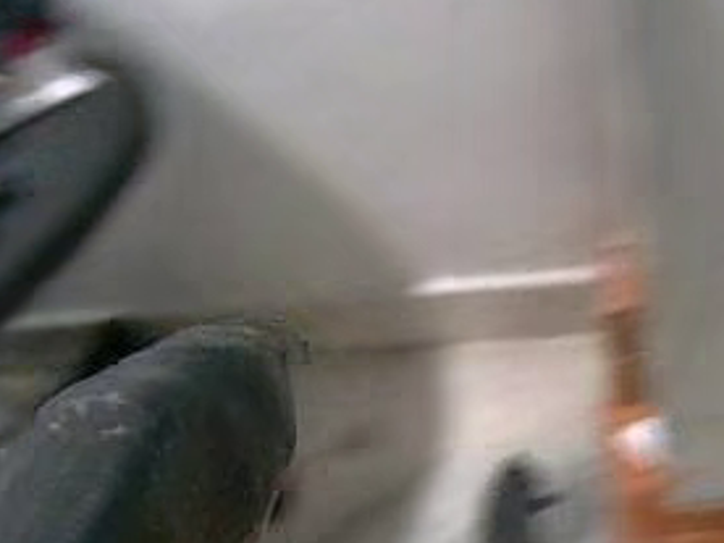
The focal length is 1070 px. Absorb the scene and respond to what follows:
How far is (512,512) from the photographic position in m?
1.08

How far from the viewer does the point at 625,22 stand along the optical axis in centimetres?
52.6

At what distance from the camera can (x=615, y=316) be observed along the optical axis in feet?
3.31

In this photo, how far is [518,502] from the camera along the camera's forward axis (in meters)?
1.09

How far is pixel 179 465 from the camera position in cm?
7.8

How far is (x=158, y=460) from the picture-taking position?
74mm

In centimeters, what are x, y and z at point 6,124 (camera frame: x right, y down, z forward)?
(-28.9, -12.0, 94.1)

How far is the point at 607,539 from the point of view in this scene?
3.355 ft

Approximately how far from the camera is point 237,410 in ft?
0.30

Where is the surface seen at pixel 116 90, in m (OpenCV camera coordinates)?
(-0.208, -0.156, 0.971)

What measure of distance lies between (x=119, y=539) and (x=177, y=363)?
0.02 metres

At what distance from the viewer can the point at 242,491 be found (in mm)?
92

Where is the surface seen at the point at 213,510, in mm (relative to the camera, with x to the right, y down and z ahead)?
(-11, 19, 85)
